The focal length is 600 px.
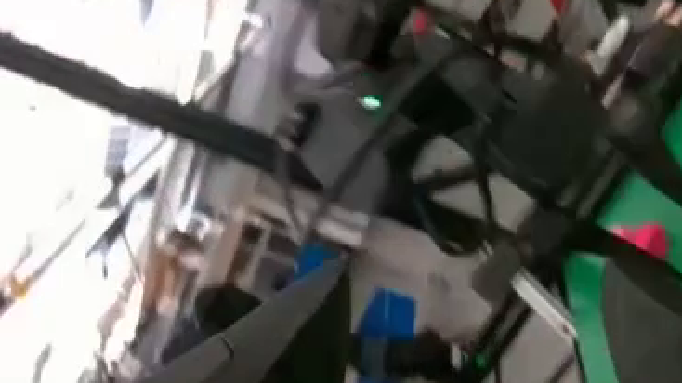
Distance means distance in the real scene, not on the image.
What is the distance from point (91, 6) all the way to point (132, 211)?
49.90 inches

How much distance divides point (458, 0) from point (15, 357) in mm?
2805

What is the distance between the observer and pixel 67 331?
11.438 ft

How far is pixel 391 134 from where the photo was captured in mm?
317

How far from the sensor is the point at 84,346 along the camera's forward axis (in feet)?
11.353

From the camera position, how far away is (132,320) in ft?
11.468

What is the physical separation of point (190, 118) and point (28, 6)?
10.639 feet

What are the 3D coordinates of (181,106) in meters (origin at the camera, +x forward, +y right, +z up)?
(0.700, -0.177, 0.095)

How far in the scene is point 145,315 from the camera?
3511 mm

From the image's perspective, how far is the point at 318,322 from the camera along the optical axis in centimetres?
8.3

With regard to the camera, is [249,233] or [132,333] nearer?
[132,333]

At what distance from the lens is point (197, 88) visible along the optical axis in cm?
422.5

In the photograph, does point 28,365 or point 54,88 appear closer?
point 54,88

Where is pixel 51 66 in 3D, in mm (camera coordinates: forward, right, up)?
(687, -310, 136)

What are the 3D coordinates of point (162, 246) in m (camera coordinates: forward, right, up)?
(3.762, -1.052, -0.326)

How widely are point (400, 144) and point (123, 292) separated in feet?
11.802

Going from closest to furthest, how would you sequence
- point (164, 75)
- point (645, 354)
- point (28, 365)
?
point (645, 354)
point (28, 365)
point (164, 75)

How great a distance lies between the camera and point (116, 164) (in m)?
3.889

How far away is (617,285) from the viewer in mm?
94

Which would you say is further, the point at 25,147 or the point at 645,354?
the point at 25,147

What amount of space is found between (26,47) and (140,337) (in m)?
2.990

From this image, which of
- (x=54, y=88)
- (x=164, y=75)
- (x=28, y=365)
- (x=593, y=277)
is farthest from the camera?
(x=164, y=75)
